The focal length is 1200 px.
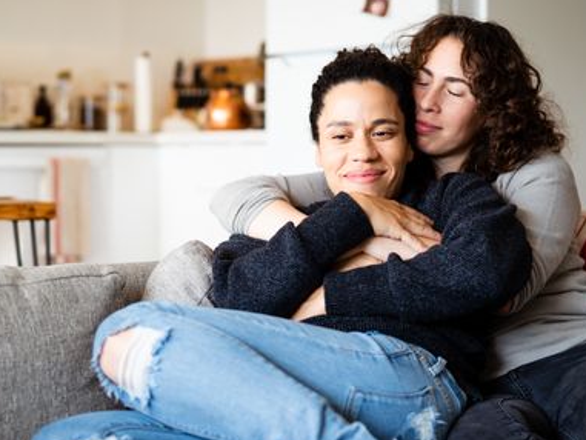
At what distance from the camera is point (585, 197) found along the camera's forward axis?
14.5ft

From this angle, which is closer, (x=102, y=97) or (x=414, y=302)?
(x=414, y=302)

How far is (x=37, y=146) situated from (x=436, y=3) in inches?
78.4

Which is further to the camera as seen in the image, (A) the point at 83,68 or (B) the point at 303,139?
(A) the point at 83,68

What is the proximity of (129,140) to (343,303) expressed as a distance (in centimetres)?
372

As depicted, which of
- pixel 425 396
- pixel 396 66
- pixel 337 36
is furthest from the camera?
pixel 337 36

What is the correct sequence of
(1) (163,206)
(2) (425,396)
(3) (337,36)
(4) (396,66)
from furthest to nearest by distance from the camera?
(1) (163,206) → (3) (337,36) → (4) (396,66) → (2) (425,396)

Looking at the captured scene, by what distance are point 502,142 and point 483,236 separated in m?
0.33

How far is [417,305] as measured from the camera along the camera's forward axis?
196 cm

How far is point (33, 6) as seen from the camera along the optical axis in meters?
5.83

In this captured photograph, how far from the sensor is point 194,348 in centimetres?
177

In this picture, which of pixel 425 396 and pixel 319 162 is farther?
pixel 319 162

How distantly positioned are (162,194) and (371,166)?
11.8ft

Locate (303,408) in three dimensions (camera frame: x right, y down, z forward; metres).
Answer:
(0.02, 0.26, 1.68)

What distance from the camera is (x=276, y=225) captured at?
2195 mm

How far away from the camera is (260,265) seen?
80.4 inches

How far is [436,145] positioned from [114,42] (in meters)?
4.07

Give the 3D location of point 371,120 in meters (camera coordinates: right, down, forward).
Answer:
(0.14, -0.18, 2.20)

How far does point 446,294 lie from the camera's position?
196cm

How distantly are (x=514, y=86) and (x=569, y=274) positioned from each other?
15.3 inches

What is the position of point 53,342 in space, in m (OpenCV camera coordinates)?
(-0.41, 0.21, 2.04)

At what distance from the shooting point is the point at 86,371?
6.81ft

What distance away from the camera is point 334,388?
1821mm
